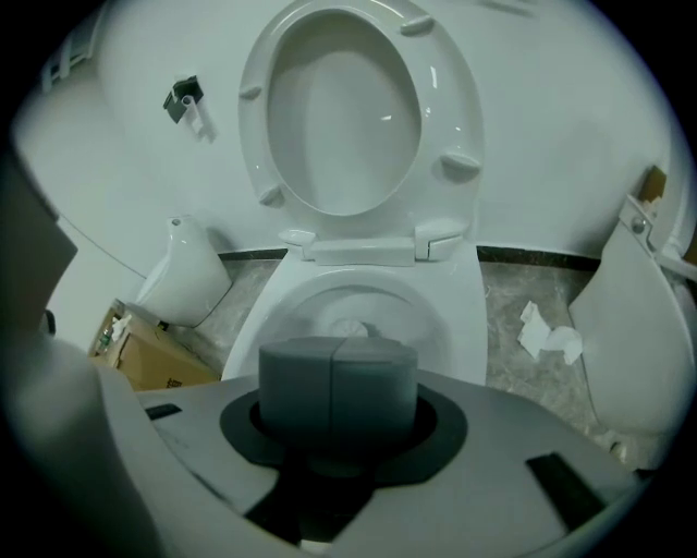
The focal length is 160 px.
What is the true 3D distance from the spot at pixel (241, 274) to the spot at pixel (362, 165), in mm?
approx 1188 mm

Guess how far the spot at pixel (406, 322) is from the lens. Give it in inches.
Around 12.1 in.

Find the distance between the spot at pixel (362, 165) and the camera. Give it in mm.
Its depth is about 225 mm.

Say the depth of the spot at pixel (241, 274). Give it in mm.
Somewhere near 1088 mm.

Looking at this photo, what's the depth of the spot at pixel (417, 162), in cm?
I'd estimate 15.7 cm.

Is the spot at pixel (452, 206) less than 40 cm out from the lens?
Yep

